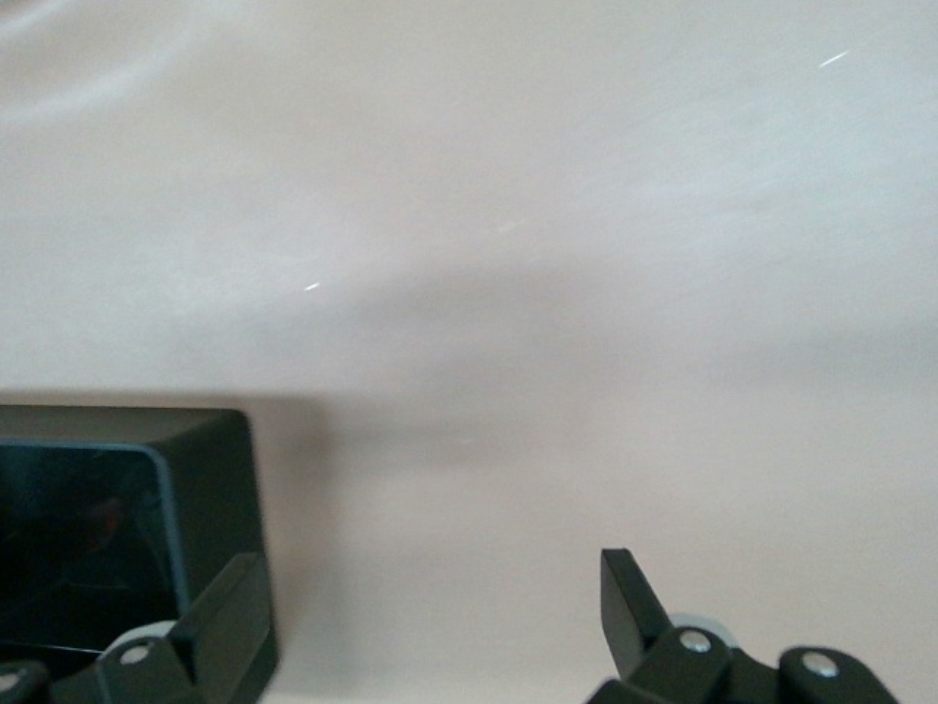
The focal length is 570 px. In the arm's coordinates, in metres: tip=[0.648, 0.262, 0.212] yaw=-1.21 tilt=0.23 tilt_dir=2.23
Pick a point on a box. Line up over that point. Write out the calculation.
Box: at (207, 484)
Spot straight below the gripper: (526, 384)
Offset right in the picture ≈ -0.195 m
Offset up in the picture ≈ -0.056 m
Picture right, in the arm's axes = (cos(yaw), sin(yaw)) = (cos(-1.21), sin(-1.21)) = (0.353, -0.936)
Picture up, in the arm's axes = (-sin(yaw), cos(yaw)) = (0.936, 0.353)
Move = offset right × picture right + offset up × picture up = -0.195 × (0.353, -0.936) + (-0.056) × (0.936, 0.353) = (-0.121, 0.163) m
Goal = tip + move = (0.648, 0.262) + (-0.121, 0.163) = (0.527, 0.425) m
Length of the move = √((-0.121)² + 0.163²) = 0.203 m
Lined up already (within 0.02 m)? 0.203 ≥ 0.02, so no
